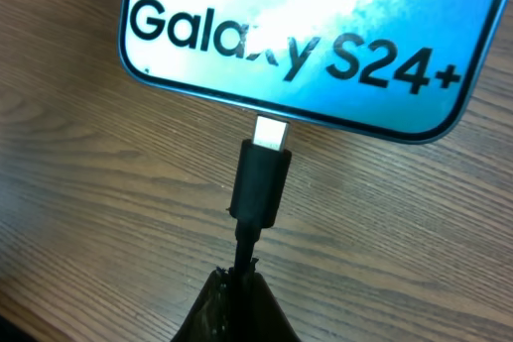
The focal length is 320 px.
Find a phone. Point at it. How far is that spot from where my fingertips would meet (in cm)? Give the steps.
Where the fingertips would meet: at (243, 288), depth: about 9.5 cm
Phone: at (358, 62), depth: about 6.3 cm
Ahead = object depth - fingertip depth = 6.3 - 9.5 = -3.2 cm
Right of the fingertips: about 2.3 cm
Down from the fingertips: about -5.6 cm
Total distance = sqrt(ahead^2 + right^2 + down^2) = sqrt((-3.2)^2 + 2.3^2 + (-5.6)^2) = 6.8 cm
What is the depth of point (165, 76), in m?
0.073
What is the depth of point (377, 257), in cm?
23.0
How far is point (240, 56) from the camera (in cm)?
6.8
